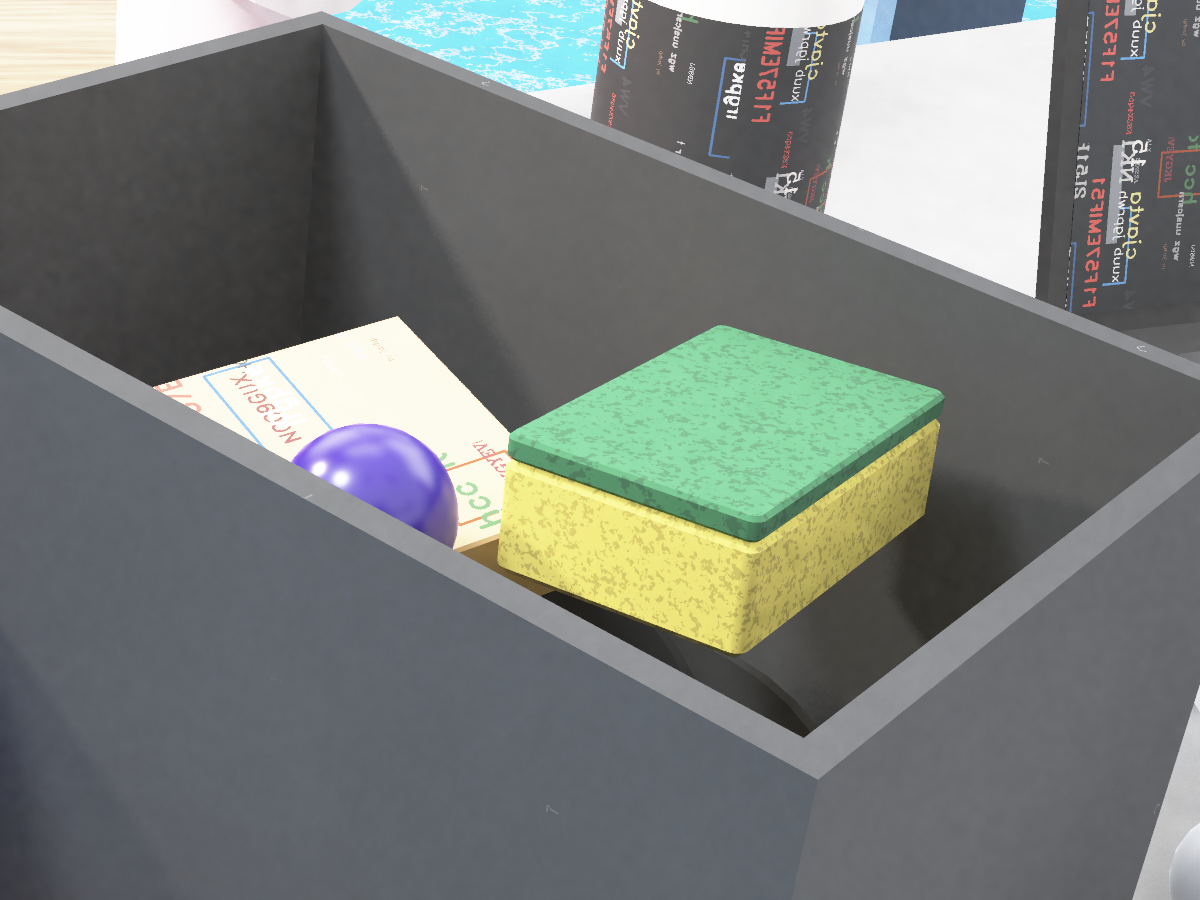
- Please tell me the depth of the sponge seen at (718, 485) as seen from the camera. [inches] Tell me briefly.
- 18.6 inches.
- Is it the case that pixel (533, 410) is closer to the camera than pixel (80, 411)? (Y/N)
- N.
- From where this photo was taken, how far away is pixel (742, 349)? [inches] Tell me briefly.
- Roughly 21.6 inches from the viewpoint.
